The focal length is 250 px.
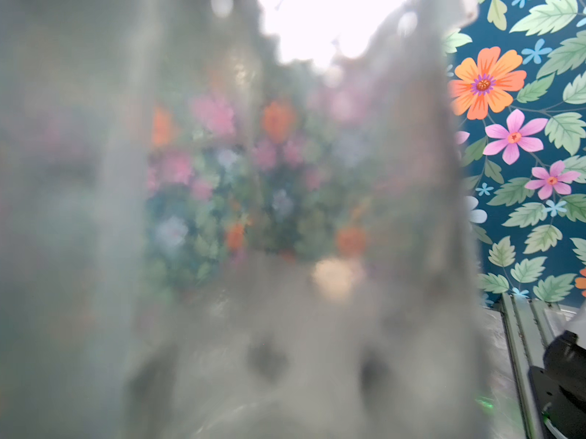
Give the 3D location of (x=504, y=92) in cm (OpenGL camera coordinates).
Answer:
(40.1, 22.9, -50.9)

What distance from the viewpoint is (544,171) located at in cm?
52.0

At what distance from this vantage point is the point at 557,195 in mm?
524

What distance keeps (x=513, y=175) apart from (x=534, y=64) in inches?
7.38

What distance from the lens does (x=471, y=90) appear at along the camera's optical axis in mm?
531

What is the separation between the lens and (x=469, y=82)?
52.7 centimetres

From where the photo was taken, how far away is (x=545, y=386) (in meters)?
0.42

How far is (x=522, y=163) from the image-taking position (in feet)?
1.75

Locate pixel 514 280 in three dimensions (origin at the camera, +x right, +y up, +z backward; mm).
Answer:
(500, -131, -606)

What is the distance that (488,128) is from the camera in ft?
1.77

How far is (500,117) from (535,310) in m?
0.39

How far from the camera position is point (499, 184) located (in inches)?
22.08

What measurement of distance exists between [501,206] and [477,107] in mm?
205

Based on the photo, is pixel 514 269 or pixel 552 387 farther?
pixel 514 269

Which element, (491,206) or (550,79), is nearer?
(550,79)

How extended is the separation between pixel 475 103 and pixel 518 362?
1.519ft

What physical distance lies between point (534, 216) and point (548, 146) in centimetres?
13.1

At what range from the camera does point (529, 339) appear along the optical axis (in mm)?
509

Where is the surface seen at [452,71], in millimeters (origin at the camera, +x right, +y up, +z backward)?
(322, 283, -534)

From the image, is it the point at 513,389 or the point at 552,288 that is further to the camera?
the point at 552,288

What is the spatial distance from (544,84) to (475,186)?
19.1 cm
